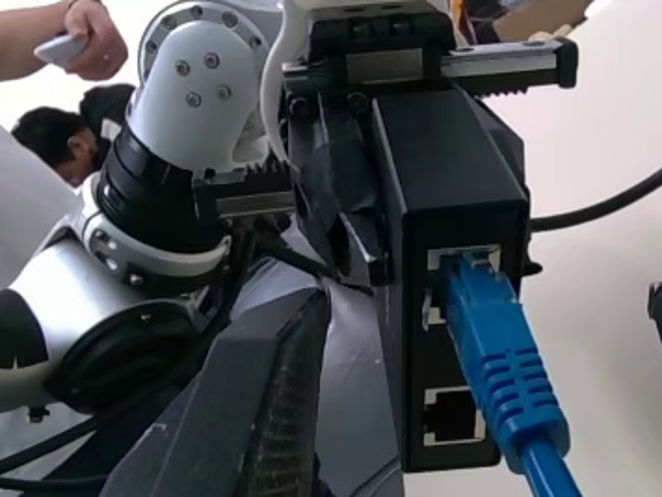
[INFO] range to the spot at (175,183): 29.7 cm
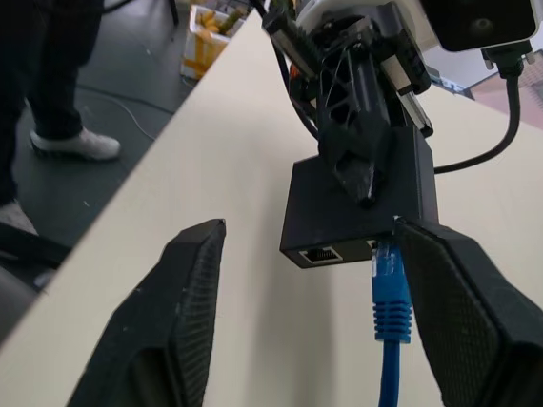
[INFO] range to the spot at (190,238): 8.4 cm
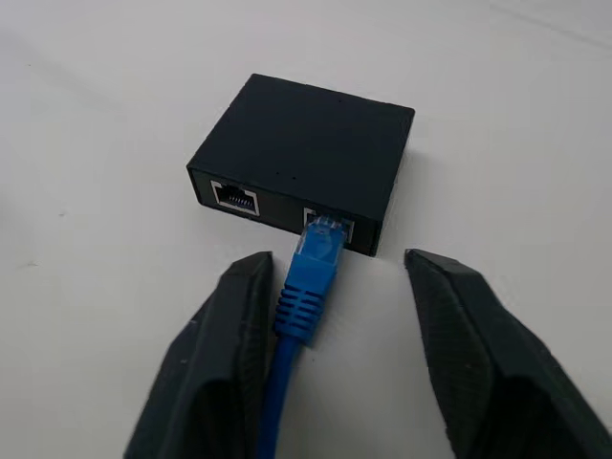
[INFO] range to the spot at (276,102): 11.8 cm
